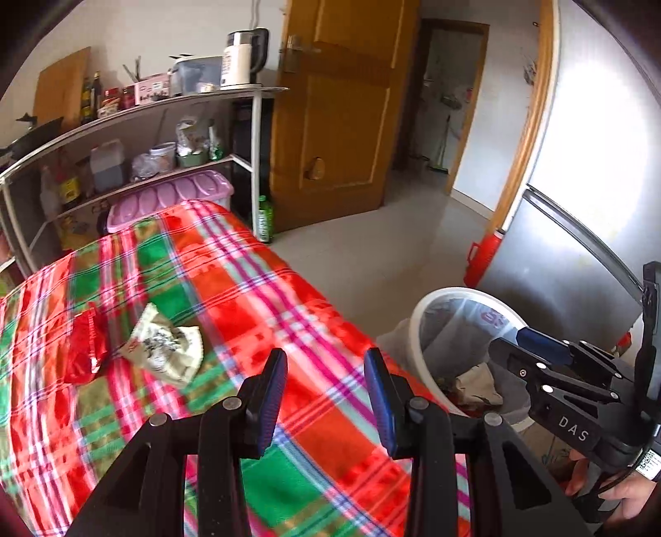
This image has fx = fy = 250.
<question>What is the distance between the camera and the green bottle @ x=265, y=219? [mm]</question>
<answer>The green bottle @ x=265, y=219 sits about 1099 millimetres away.</answer>
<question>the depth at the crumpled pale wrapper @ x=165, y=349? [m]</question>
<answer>0.180 metres from the camera.</answer>
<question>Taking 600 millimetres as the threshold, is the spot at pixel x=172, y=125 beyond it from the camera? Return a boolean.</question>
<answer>true</answer>
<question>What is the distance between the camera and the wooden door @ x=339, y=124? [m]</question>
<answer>I'd estimate 1.060 metres.</answer>
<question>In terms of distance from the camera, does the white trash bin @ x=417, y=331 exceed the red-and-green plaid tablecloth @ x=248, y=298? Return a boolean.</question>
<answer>true</answer>
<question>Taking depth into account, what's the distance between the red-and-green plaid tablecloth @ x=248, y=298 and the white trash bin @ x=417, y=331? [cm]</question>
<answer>About 20.3 centimetres, straight-line.</answer>
